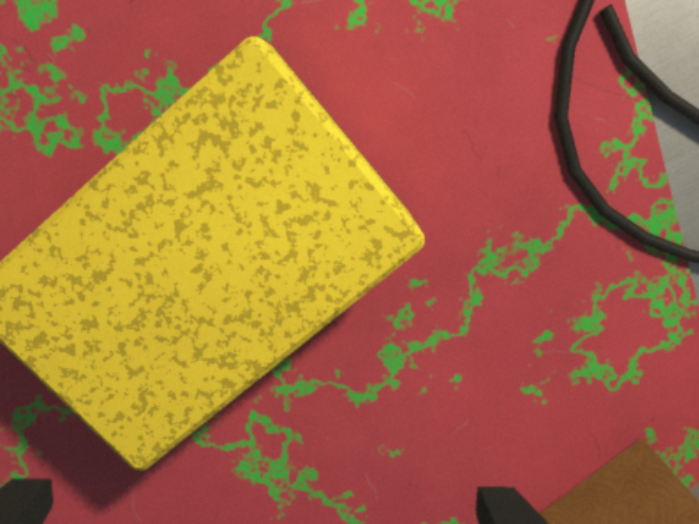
Could you work out the distance between the spot at (585, 139) and the sponge at (197, 257)?
A) 12.9 centimeters
B) 25.9 centimeters
Answer:
A)
How much distance separates the camera from the spot at (585, 139)?
A) 42.4 centimeters
B) 22.4 centimeters
Answer:
B)
What's the range from the camera to the sponge at (197, 257)?
A) 18.8 centimeters
B) 154.1 centimeters
C) 37.9 centimeters
D) 76.4 centimeters
Answer:
A)
Does the spot at (2, 298) or the spot at (568, 259) sit farther from the camera?
A) the spot at (568, 259)
B) the spot at (2, 298)
Answer:
A)
Please verify whether the lens is less than 24 centimeters from the spot at (247, 280).
A) Yes
B) No
Answer:
A)
depth of the spot at (312, 280)
A) 19.1 centimeters
B) 12.7 centimeters
C) 8.5 centimeters
D) 5.7 centimeters
Answer:
A)
How much distance separates the camera from the spot at (510, 67)?
A) 12.7 centimeters
B) 21.8 centimeters
Answer:
B)
The spot at (312, 280) from the spot at (2, 298), distance?
A) 8.6 centimeters
B) 4.2 centimeters
Answer:
A)
